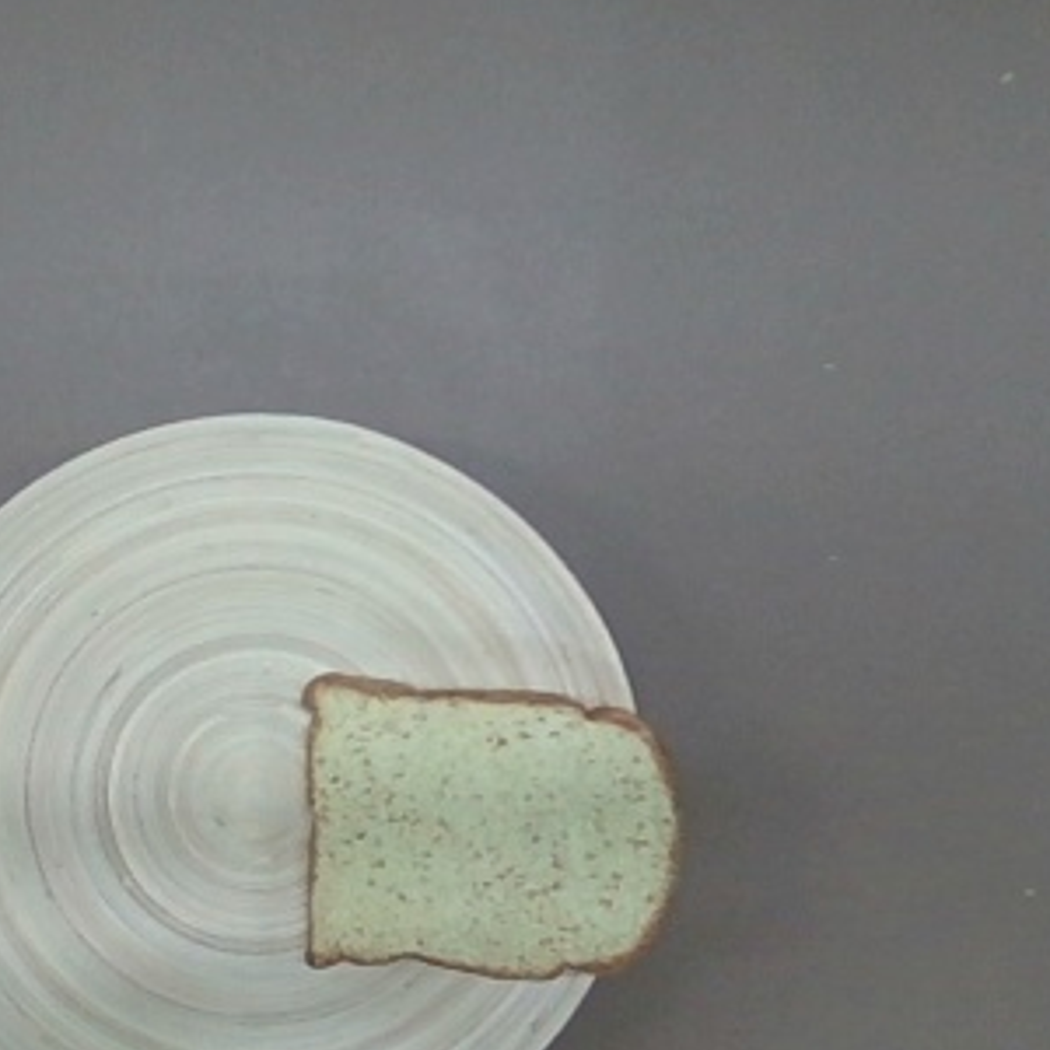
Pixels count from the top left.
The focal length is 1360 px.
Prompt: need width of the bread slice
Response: 5.5 in

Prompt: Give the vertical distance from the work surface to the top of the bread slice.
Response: 2.4 in

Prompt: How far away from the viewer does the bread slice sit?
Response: 20.4 in

